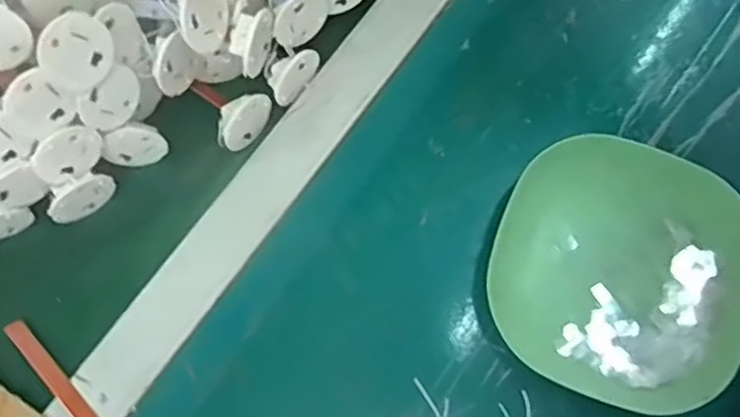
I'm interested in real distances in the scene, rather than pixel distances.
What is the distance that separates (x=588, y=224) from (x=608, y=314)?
0.054m

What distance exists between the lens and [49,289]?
0.387m

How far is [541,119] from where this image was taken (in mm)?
396

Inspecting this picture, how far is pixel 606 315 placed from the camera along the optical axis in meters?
0.363

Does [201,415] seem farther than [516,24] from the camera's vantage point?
No

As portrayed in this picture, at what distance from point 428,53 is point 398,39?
2.3 cm

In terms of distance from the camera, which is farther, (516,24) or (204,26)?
(516,24)

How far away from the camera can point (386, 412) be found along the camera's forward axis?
35.5 centimetres

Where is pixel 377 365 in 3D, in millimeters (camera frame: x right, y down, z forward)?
(4, 90, 362)

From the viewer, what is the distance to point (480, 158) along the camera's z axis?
1.286 feet

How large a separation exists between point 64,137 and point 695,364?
37.1 cm

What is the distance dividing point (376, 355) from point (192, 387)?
10.5 cm

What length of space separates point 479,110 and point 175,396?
24.8cm

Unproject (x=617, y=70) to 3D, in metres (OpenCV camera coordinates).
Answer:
(0.161, -0.089, 0.404)

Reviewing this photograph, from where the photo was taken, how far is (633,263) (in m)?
0.368

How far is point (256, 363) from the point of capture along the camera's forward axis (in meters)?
0.366

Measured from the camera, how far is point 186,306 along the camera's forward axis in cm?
37.6

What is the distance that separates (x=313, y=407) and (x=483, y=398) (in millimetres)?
97

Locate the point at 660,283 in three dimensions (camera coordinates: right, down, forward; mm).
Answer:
(171, 44, 365)

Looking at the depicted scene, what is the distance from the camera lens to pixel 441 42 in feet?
1.351
